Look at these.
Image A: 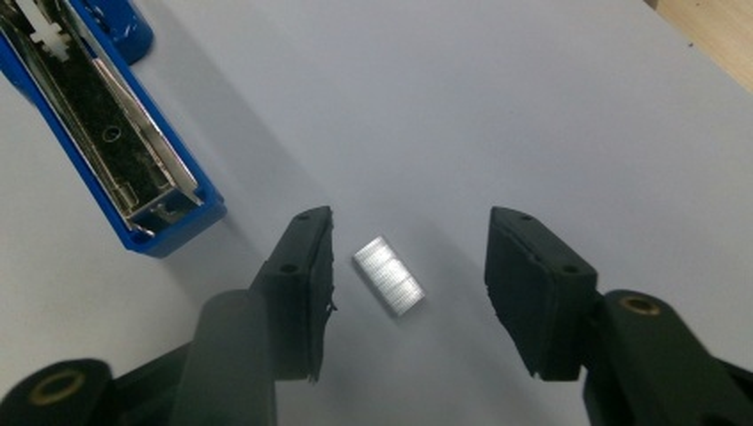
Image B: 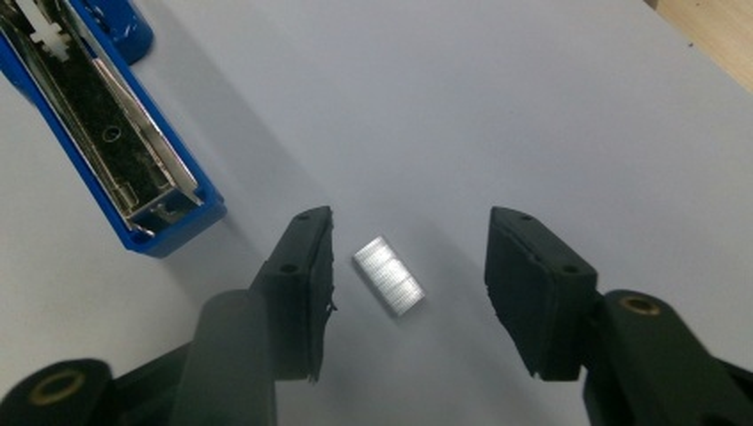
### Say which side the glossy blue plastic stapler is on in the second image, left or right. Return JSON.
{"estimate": "left"}

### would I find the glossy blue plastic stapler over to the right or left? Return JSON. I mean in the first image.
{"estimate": "left"}

